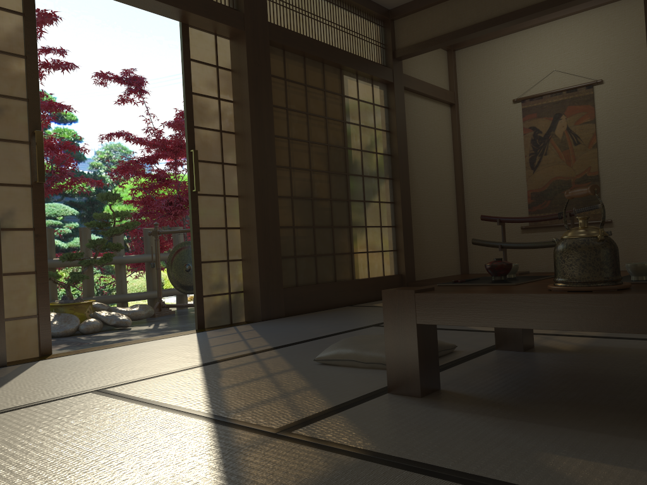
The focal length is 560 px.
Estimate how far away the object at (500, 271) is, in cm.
209.9
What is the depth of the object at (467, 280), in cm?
218.5
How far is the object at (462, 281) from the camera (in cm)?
219.7
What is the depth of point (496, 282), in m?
2.150
